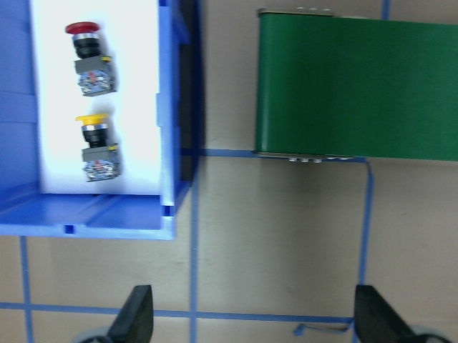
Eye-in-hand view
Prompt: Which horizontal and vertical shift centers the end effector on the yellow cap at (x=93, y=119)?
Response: left by 17.4 cm and up by 9.3 cm

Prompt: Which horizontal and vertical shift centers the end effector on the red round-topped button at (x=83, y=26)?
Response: left by 17.9 cm and up by 19.6 cm

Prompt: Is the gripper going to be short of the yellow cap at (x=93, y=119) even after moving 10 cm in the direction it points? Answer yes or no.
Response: yes

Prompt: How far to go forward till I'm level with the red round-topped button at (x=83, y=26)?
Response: 23.1 cm

